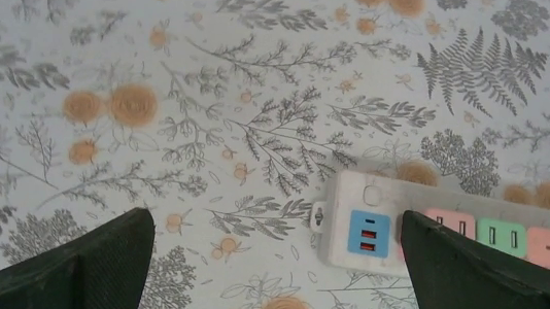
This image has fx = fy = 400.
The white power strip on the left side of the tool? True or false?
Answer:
False
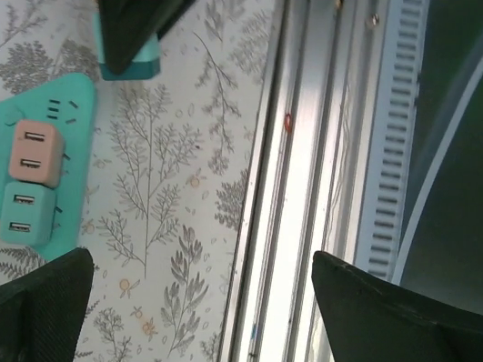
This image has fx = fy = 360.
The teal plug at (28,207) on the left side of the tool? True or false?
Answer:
True
